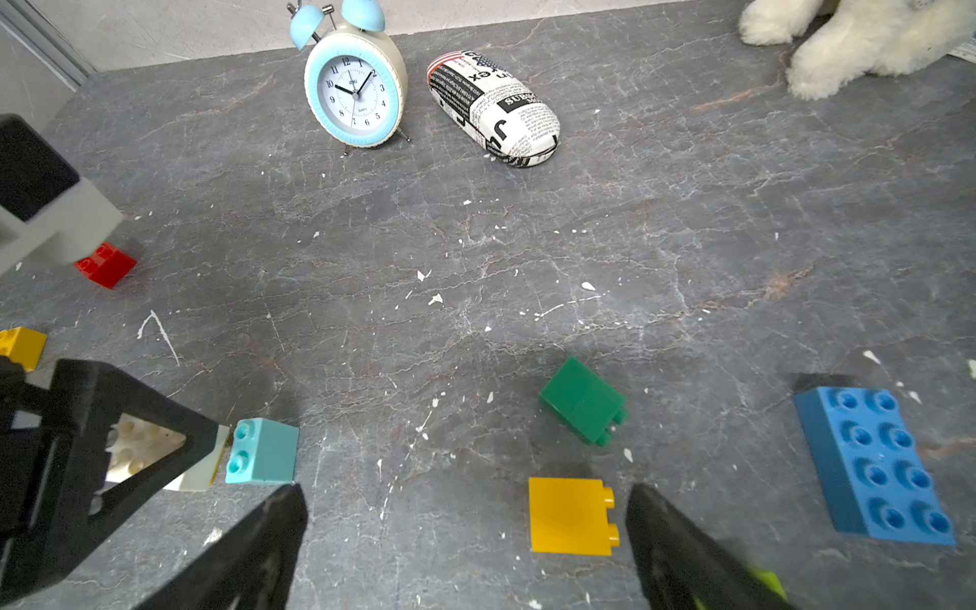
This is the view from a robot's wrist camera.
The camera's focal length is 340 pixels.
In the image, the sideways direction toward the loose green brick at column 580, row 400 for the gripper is right.
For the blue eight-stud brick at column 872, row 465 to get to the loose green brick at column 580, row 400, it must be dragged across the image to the left.
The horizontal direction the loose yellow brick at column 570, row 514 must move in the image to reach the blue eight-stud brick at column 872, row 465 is right.
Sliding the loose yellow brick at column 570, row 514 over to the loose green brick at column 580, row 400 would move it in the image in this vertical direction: up.
